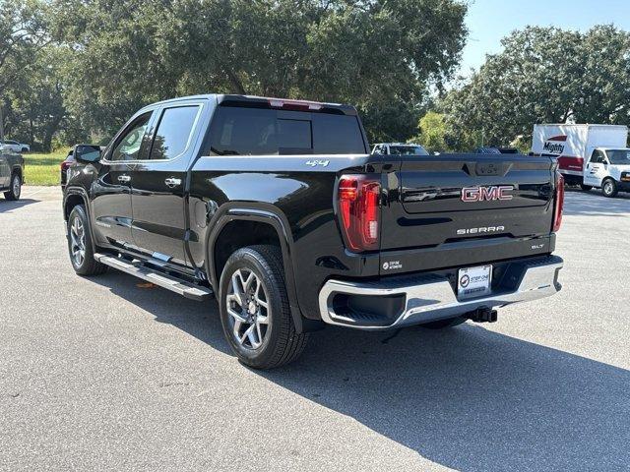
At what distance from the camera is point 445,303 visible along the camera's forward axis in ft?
12.1

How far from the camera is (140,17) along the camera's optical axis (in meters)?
21.2

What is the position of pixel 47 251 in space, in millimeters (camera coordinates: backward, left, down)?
(-8836, 3933, 225)

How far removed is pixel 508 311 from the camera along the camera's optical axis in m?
6.02

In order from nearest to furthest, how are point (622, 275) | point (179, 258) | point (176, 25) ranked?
point (179, 258) < point (622, 275) < point (176, 25)

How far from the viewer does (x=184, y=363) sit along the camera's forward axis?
4.43 metres

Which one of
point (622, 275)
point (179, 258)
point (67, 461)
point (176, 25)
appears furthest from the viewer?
point (176, 25)

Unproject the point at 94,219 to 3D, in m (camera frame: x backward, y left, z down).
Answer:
(-6.57, 2.42, -0.18)

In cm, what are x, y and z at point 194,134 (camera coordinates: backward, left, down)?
(-498, 100, -85)

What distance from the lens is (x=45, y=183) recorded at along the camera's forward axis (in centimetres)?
2216

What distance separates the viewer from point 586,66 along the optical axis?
114 feet

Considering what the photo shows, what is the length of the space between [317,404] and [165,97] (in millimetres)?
21938

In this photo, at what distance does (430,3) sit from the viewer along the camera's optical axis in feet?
73.7

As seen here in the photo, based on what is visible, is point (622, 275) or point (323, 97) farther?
point (323, 97)

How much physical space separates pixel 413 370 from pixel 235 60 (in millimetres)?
17936

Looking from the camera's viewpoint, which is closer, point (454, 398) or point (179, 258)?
point (454, 398)

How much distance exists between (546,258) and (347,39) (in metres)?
16.4

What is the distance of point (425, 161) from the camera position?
364 cm

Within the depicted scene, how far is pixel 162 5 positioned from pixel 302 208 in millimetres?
20432

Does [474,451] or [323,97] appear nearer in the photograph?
[474,451]

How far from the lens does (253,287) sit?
4309 mm

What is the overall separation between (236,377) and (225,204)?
1.24m

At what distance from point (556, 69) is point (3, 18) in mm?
39674
